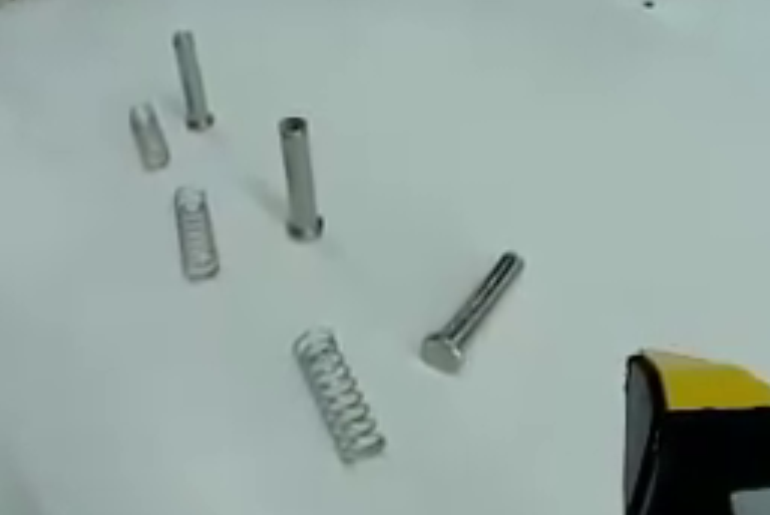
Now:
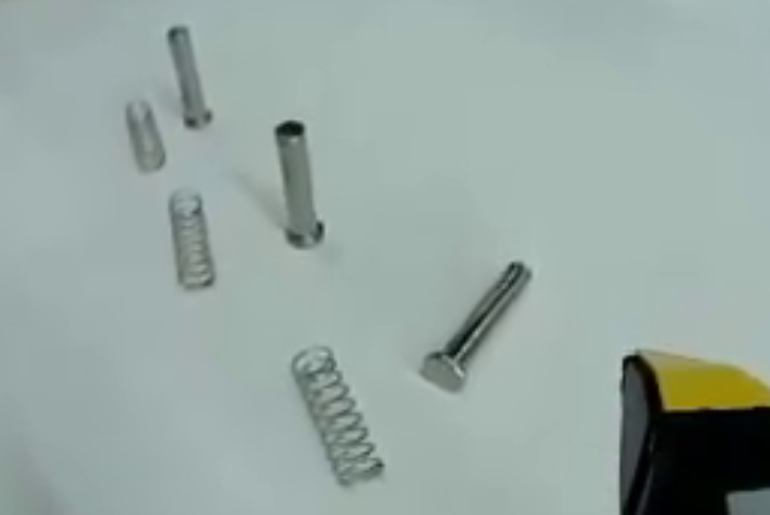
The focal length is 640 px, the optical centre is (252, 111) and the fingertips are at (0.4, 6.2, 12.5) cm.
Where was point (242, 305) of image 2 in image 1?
[244, 297]
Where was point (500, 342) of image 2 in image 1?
[496, 326]
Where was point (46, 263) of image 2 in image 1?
[51, 257]
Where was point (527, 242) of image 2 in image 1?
[519, 236]
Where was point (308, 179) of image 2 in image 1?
[309, 174]
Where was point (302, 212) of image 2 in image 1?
[303, 206]
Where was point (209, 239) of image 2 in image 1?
[213, 232]
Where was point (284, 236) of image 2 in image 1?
[285, 230]
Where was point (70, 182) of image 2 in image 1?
[75, 180]
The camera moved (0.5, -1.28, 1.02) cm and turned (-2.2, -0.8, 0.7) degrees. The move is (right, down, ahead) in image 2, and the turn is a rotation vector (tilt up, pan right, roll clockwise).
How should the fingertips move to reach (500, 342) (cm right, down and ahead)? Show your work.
Same point in image 1: (496, 326)
Lens distortion: large, but it has little effect on this depth
With the camera's turn undone = (496, 326) rotated by (2.2, 0.8, -0.7) degrees = (506, 297)
Disparity in y = 297 - 342 = -45 px
Pixels from centre = 297 - 111 = 186 px
Depth = (focal length * move down - pixels from centre * move ahead) / disparity = (640 * (-1.28) - 186 * 1.02) / (-45) = (-819.2 - 189.72) / (-45) = -1008.92 / (-45) = 22.4 cm
Right of the camera: about 9.7 cm
Down from the camera: about 9.0 cm
From the fingertips = (right, down, depth) - fingertips = (9.7, 9.0, 22.4) - (0.4, 6.2, 12.5) = (9.3, 2.8, 9.9) cm
Between the fingers? no
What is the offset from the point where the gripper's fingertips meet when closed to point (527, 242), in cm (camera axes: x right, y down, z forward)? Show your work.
Same point in image 1: (519, 236)
Lens distortion: large, but it has little effect on this depth
With the camera's turn undone = (519, 236) rotated by (2.2, 0.8, -0.7) degrees = (529, 208)
Disparity in y = 208 - 242 = -34 px
Pixels from centre = 208 - 111 = 97 px
Depth = (focal length * move down - pixels from centre * move ahead) / disparity = (640 * (-1.28) - 97 * 1.02) / (-34) = (-819.2 - 98.94) / (-34) = -918.14 / (-34) = 27.0 cm
Right of the camera: about 12.6 cm
Down from the camera: about 6.0 cm
From the fingertips = (right, down, depth) - fingertips = (12.6, 6.0, 27.0) - (0.4, 6.2, 12.5) = (12.2, -0.2, 14.5) cm
Between the fingers? no
